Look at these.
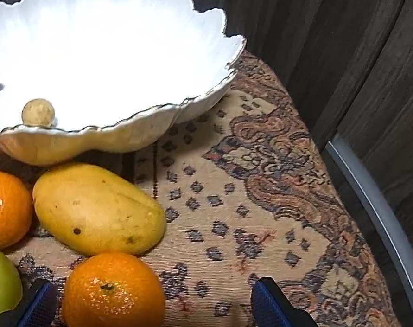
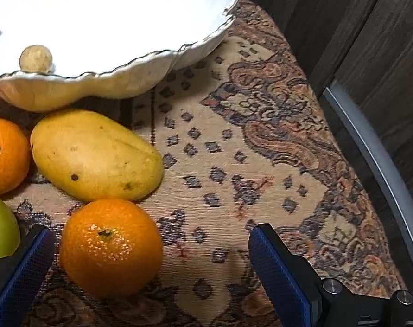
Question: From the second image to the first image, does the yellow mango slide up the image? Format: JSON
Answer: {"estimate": "no"}

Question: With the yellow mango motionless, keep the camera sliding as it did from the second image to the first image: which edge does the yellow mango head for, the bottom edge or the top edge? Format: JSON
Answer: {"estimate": "the bottom edge"}

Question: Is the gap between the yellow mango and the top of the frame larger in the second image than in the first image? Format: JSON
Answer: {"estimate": "no"}

